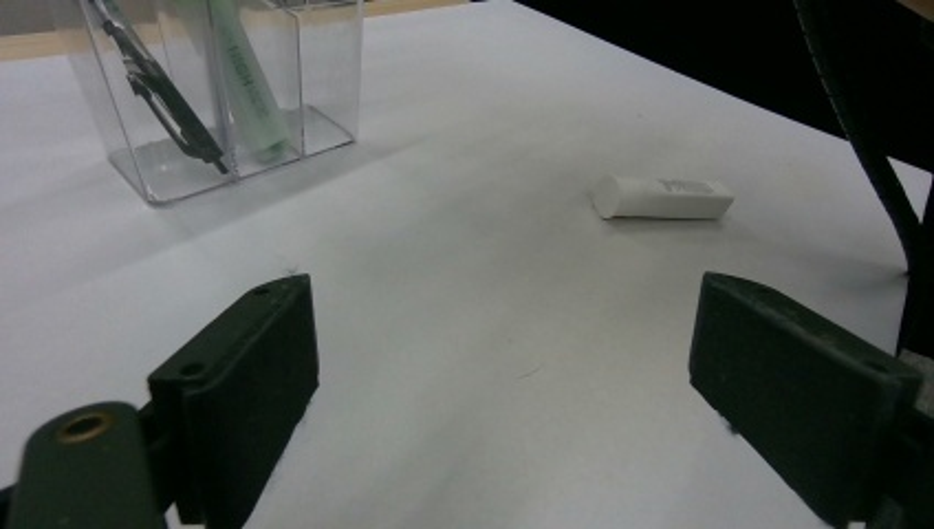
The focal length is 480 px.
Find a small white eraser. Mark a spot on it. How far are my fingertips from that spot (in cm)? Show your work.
Where the fingertips would meet: at (507, 296), depth ≈ 11.4 cm
Small white eraser: at (626, 197), depth ≈ 28.3 cm
Ahead = object depth - fingertip depth = 28.3 - 11.4 = 16.9 cm
Right of the fingertips ≈ 8.5 cm
Down from the fingertips ≈ -4.8 cm
Distance = √(ahead² + right² + down²) = √(16.9² + 8.5² + (-4.8)²) = 19.5 cm
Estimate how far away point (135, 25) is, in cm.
18.2
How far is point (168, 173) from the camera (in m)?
0.227
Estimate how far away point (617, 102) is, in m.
0.443
